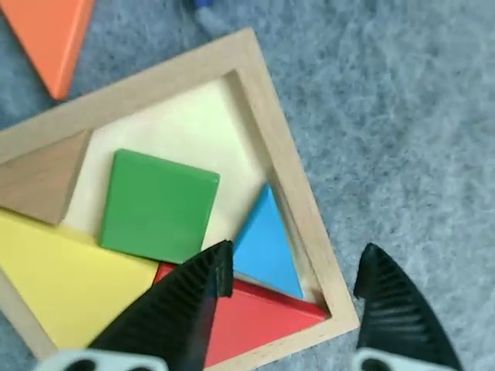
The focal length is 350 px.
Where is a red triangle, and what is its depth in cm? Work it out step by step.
Pixel: (258, 316)
Edges: (242, 281), (267, 343)
Span in the image = √((267 - 242)² + (343 - 281)²) = 67 px
True span ≈ 2.7 cm
Depth = focal length · true span / span in the image = 350 · 2.7 / 67 = 14.1 cm
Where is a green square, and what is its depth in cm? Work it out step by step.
Pixel: (160, 199)
Edges: (107, 196), (207, 221)
Span in the image = √((207 - 107)² + (221 - 196)²) = 103 px
True span ≈ 3.4 cm
Depth = focal length · true span / span in the image = 350 · 3.4 / 103 = 11.6 cm
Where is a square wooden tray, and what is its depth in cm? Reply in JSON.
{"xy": [229, 63], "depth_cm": 10.9}
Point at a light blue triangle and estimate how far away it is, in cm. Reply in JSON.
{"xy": [261, 256], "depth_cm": 13.1}
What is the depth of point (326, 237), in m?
0.13
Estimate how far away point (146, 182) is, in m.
0.12
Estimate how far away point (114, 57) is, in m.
0.11
